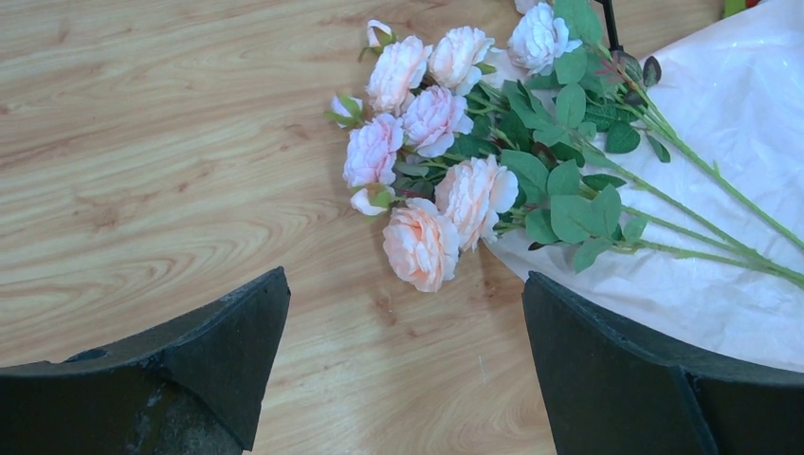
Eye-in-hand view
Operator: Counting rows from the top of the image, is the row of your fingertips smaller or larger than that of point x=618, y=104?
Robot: larger
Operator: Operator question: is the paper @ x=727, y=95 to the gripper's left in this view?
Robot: no
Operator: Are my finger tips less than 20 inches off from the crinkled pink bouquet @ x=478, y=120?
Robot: yes
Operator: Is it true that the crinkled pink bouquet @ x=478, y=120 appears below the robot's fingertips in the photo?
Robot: no
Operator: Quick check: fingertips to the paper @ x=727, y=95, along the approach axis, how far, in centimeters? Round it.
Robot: 28 centimeters
